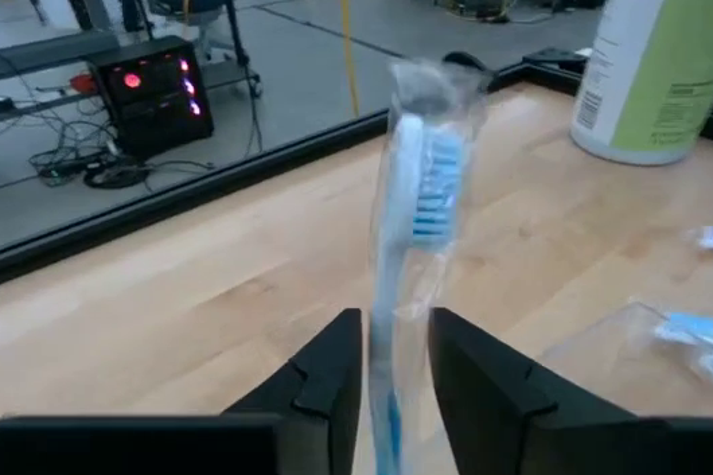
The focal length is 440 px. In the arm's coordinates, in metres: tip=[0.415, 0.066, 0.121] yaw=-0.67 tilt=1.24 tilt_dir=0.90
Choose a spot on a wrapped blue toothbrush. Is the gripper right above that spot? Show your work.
Wrapped blue toothbrush: pixel (405, 242)
Going straight down, the gripper lands at: (390, 338)
Offset right in the image ~ 0.003 m
Offset up in the image ~ 0.010 m
Image right, in the arm's axes = (cos(yaw), sin(yaw)) = (cos(-0.67), sin(-0.67)) = (0.784, -0.621)
Image up, in the arm's axes = (-sin(yaw), cos(yaw)) = (0.621, 0.784)
Move = offset right * image right + offset up * image up = 0.003 * (0.784, -0.621) + 0.010 * (0.621, 0.784) = (0.009, 0.006) m
New position = tip + move = (0.415, 0.066) + (0.009, 0.006) = (0.424, 0.072) m
Length of the move = sqrt(0.009**2 + 0.006**2) = 0.011 m
Lined up (within 0.02 m)? 0.011 < 0.02, so yes
